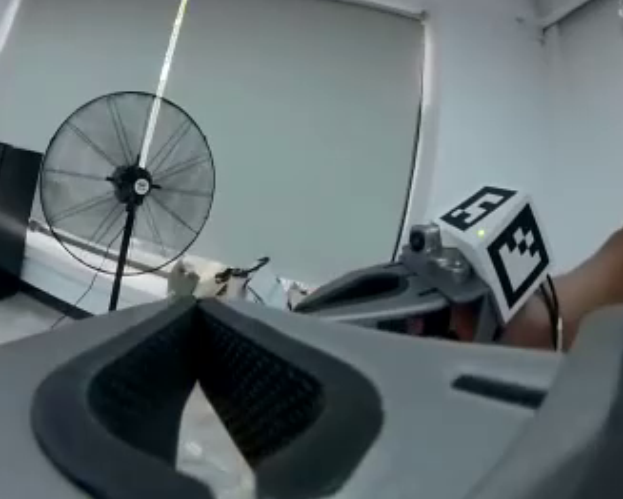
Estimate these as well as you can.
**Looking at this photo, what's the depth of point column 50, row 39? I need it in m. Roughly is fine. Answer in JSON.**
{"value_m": 1.2}

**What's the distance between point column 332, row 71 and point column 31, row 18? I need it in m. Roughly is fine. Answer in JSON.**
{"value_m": 2.7}

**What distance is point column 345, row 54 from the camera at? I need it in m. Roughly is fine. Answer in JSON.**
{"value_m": 1.7}

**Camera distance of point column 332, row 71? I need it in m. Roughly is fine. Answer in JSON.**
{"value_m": 1.7}

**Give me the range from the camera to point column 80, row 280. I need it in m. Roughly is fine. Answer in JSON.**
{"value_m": 1.5}

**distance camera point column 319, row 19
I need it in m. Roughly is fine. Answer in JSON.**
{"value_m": 1.6}

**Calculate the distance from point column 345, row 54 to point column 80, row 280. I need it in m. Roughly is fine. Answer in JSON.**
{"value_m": 2.4}

